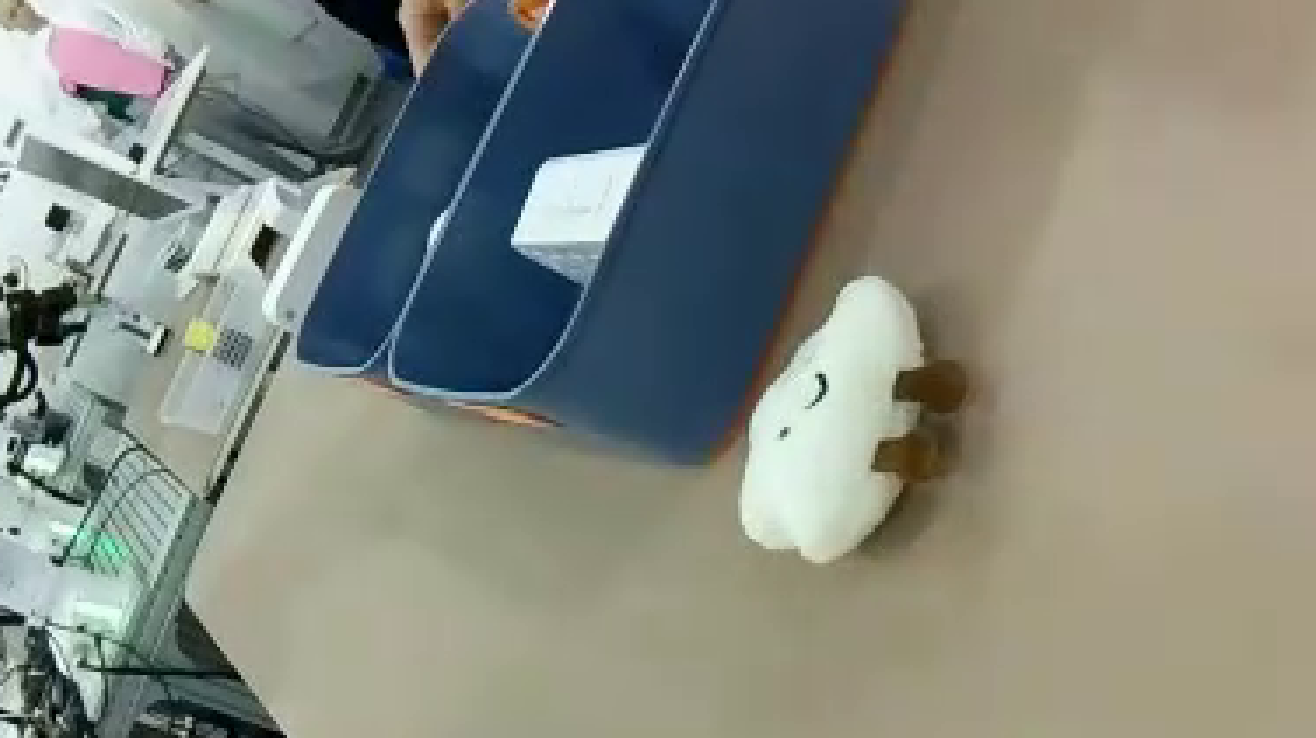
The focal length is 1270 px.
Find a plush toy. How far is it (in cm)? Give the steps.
Pixel: (834, 442)
Edge pixels: (765, 544), (918, 344)
Size in the image = sqrt((918 - 765)**2 + (544 - 344)**2) = 252 px
Actual size ~ 8.8 cm
Distance from the camera = focal length * actual size / size in the image = 1270 * 8.8 / 252 = 44.3 cm
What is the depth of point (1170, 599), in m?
0.337
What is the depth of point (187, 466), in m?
2.099
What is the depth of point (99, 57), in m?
4.298
